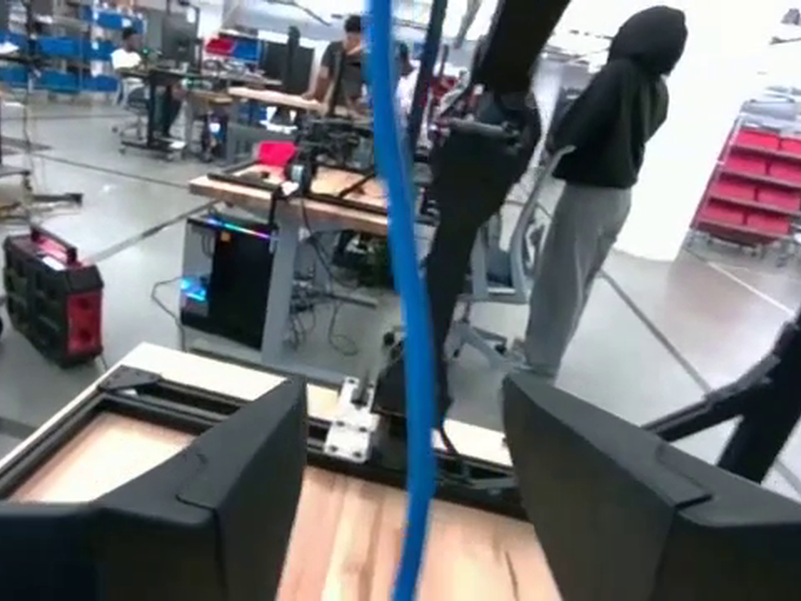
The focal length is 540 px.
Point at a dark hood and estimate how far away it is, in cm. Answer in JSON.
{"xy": [649, 39], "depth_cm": 203.1}
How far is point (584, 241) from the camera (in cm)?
231.3
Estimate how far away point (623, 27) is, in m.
2.090
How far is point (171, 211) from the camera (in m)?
4.275
